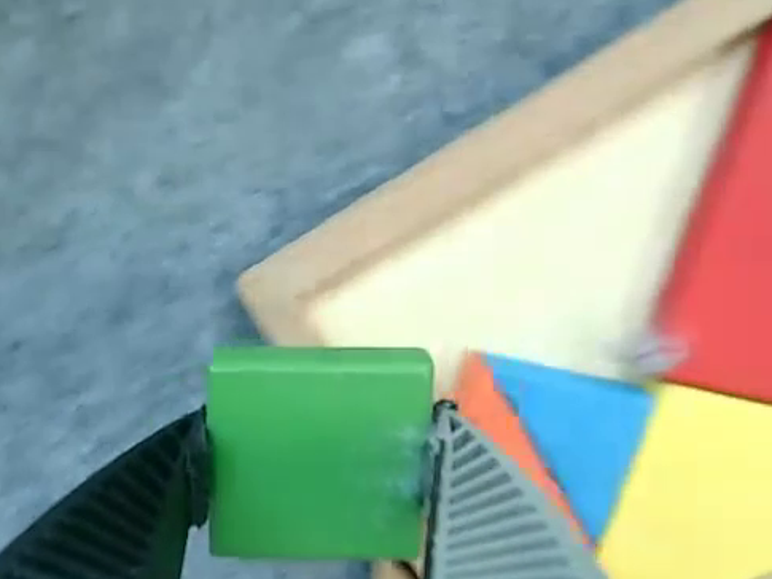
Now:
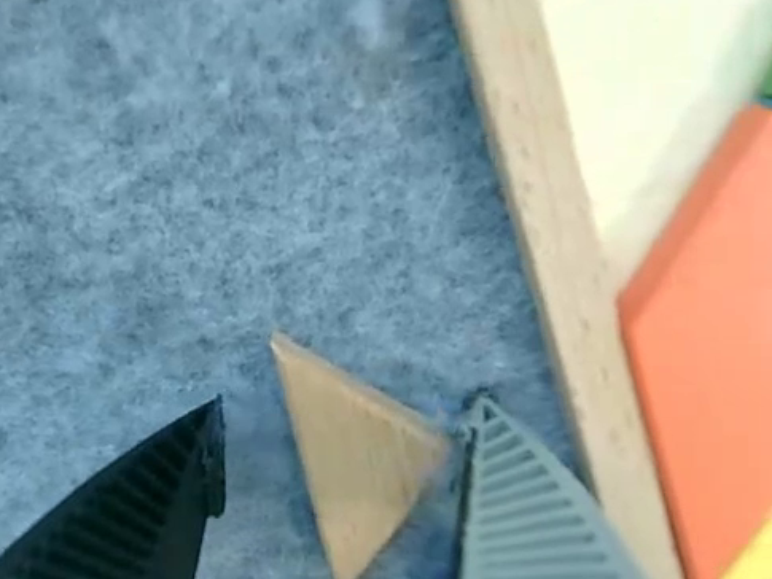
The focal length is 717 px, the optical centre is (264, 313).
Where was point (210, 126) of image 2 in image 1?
[124, 387]
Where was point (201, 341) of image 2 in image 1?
hidden
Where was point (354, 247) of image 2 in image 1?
hidden
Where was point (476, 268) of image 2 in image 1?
hidden
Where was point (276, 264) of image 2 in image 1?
hidden
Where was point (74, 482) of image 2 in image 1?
out of view
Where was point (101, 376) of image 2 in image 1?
hidden
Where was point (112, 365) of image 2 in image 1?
hidden
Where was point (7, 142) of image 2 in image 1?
out of view
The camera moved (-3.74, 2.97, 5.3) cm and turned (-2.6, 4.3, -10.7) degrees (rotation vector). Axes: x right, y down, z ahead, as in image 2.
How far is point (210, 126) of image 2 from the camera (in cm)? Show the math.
Match in image 1: (124, 387)
Lens distortion: small
Without the rotation = (124, 387) rotated by (2.6, -4.3, 10.7) degrees = (59, 323)
Disparity in y = 323 - 126 = 197 px
Pixels from centre = 323 - 313 = 10 px
Depth = (focal length × move down - pixels from centre × move ahead) / disparity = (717 × 2.97 - 10 × 5.3) / 197 = (2129.49 - 53) / 197 = 2076.49 / 197 = 10.5 cm
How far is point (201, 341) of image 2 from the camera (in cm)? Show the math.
Match in image 1: hidden, so can't triangulate
Depth by eye ≈ 11.6 cm
